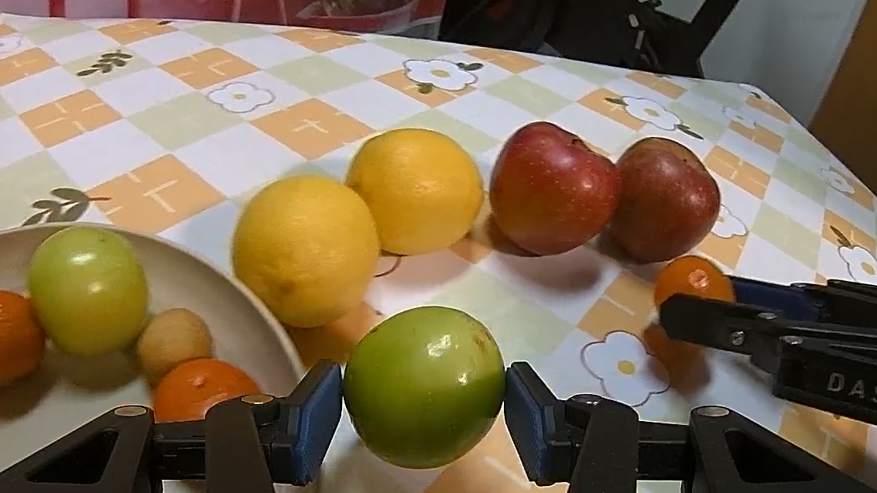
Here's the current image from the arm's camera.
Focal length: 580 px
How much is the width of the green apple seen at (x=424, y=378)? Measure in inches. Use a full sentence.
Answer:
The true width of the green apple seen at (x=424, y=378) is 1.6 in.
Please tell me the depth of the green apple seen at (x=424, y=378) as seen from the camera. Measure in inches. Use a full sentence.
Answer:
The image puts the green apple seen at (x=424, y=378) at a depth of 5.3 in.
